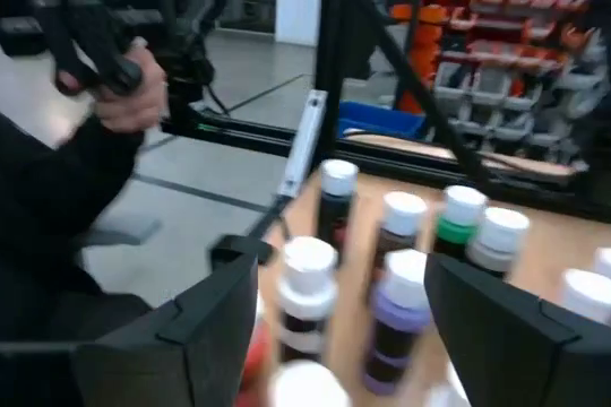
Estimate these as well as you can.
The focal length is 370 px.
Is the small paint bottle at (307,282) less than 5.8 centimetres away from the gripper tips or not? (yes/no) no
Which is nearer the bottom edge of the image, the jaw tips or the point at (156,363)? the point at (156,363)
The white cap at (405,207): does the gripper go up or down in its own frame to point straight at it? down
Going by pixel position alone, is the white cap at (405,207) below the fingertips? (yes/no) no
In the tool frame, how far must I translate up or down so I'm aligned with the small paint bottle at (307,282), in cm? 5.4 centimetres down
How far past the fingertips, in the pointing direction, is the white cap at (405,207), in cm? around 14.4 centimetres
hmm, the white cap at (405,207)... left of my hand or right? right
